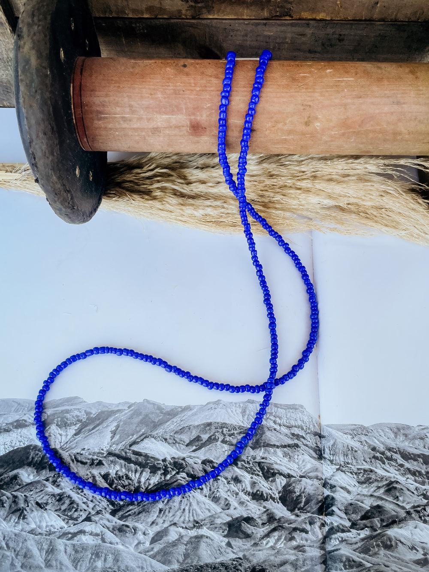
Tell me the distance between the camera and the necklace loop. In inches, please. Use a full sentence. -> From the lens, the necklace loop is about 11.9 inches away.
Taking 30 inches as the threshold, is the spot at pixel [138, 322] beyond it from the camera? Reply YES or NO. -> NO
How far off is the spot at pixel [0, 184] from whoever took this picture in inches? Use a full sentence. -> From the look of it, the spot at pixel [0, 184] is 13.1 inches from the camera.
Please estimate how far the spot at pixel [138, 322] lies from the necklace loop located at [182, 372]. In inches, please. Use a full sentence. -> The estimated distance from the necklace loop located at [182, 372] to the spot at pixel [138, 322] is 1.6 inches.
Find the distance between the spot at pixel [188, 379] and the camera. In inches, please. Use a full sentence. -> Looking through the camera, the spot at pixel [188, 379] is about 12.0 inches away.
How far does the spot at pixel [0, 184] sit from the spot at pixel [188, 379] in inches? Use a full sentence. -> The distance from the spot at pixel [188, 379] to the spot at pixel [0, 184] is 6.7 inches.
